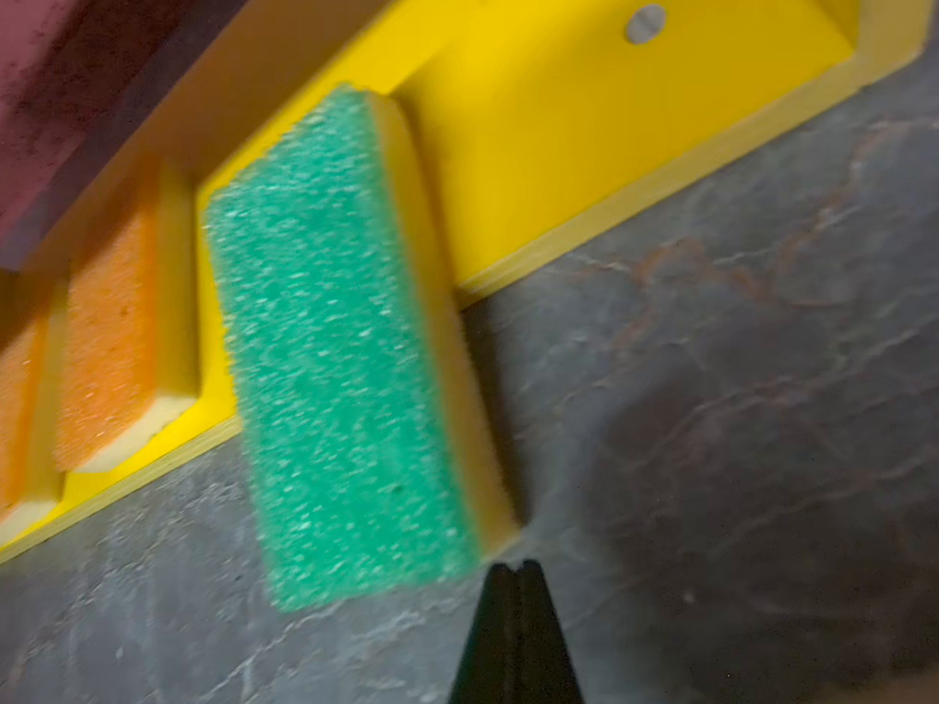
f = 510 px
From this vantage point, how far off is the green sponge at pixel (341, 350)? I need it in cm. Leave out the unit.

12.5

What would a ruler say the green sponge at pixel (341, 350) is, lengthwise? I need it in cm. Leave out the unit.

11.4

